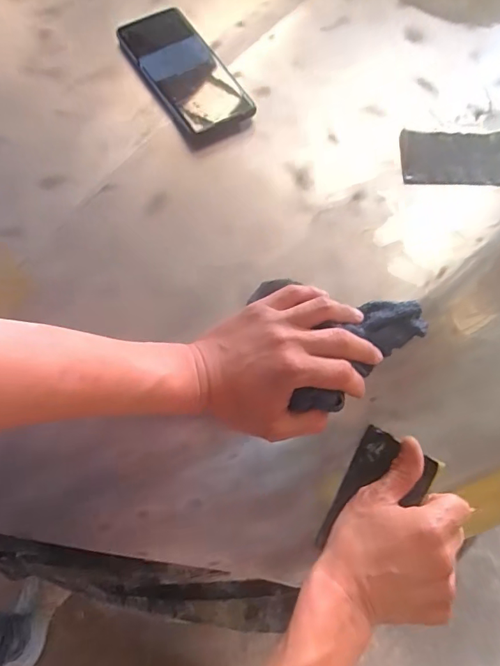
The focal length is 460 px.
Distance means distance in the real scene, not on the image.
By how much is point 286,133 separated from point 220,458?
337 millimetres

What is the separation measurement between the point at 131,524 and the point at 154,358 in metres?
0.158

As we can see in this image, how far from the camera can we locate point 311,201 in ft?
1.516

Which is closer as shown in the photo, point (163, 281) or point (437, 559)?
point (437, 559)

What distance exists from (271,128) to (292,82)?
7.0cm

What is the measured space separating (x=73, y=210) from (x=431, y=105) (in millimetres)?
405

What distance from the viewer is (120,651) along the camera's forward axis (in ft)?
4.055

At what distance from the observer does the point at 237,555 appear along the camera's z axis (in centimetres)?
40.4

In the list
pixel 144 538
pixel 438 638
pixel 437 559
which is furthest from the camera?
pixel 438 638

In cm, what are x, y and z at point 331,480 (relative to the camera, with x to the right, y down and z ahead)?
(7.3, 13.1, 41.4)

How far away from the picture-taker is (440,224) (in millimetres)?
461

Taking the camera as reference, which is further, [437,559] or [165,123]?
[165,123]

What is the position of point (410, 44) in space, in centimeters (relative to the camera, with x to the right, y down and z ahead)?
(19.1, -34.4, 54.6)

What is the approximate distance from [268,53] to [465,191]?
26.5cm

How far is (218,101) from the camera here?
477 millimetres

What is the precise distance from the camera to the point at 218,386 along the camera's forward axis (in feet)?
1.184

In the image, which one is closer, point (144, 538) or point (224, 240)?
point (144, 538)

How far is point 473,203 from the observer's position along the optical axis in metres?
0.468

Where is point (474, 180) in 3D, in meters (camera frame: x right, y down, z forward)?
(0.233, -0.158, 0.477)

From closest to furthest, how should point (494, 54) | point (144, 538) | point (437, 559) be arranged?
point (437, 559) → point (144, 538) → point (494, 54)

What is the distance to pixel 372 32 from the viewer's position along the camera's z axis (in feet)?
1.780

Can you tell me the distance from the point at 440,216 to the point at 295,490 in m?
0.304

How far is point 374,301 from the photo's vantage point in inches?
16.57
